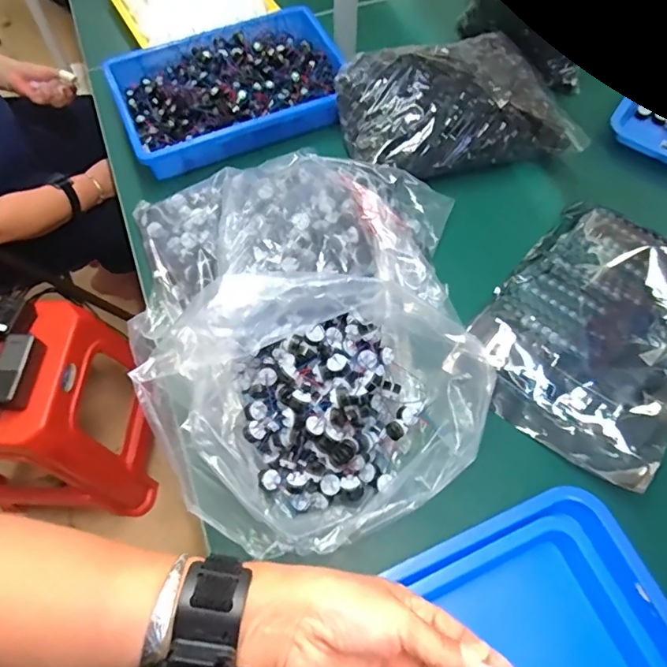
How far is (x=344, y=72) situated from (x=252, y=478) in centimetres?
62.2

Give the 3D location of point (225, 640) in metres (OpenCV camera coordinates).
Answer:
(-0.058, 0.164, 0.273)

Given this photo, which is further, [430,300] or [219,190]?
[219,190]

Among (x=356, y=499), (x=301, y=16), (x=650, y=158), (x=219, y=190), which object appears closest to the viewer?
(x=356, y=499)

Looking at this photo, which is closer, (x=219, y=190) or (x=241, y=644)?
(x=241, y=644)

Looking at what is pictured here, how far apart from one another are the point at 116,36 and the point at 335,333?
2.885ft

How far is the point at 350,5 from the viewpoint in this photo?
33.40 inches

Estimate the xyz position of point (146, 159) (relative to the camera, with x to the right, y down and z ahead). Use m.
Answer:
(-0.280, -0.260, 0.765)

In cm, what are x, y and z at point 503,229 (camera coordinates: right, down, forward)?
(29.5, -18.1, 88.6)

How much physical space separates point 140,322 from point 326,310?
0.971 feet

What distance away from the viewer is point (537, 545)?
1.840ft

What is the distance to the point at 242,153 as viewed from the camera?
0.853 m

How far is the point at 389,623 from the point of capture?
0.282 meters

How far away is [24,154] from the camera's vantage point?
1122 millimetres

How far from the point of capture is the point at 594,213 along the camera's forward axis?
2.341 feet

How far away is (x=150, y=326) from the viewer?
0.684 meters

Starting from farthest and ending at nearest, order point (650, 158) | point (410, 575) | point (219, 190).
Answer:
point (650, 158)
point (219, 190)
point (410, 575)

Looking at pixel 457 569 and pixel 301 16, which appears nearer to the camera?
pixel 457 569

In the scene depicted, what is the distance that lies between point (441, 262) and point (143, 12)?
0.782m

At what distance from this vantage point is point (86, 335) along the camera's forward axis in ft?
3.411

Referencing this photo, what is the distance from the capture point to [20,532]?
0.919 feet

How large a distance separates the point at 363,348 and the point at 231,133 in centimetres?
43.6

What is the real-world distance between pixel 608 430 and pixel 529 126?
1.484 ft
